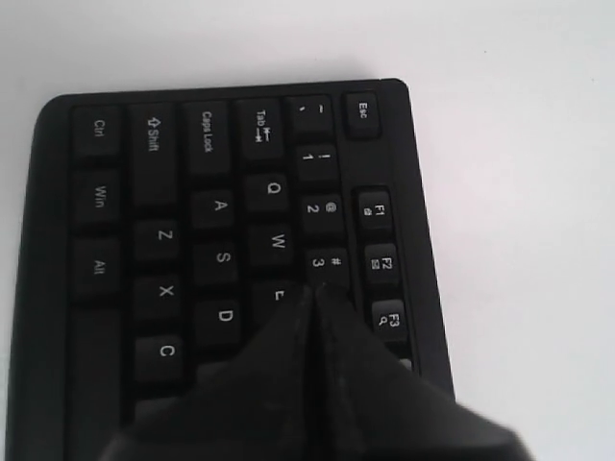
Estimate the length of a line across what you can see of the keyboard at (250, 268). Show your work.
True span ≈ 14.2 cm
Opposite edges: (18, 280), (432, 260)
Apparent span = √((432 - 18)² + (280 - 260)²) = 414 px
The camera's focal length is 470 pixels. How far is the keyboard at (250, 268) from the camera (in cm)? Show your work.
Depth = focal length × true span / apparent span = 470 × 14.2 / 414 = 16.1 cm
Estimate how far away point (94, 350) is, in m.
0.15
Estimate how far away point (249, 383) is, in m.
0.07
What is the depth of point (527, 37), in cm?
20.4
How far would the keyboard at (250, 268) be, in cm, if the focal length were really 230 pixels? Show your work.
Depth = focal length × true span / apparent span = 230 × 14.2 / 414 = 7.9 cm
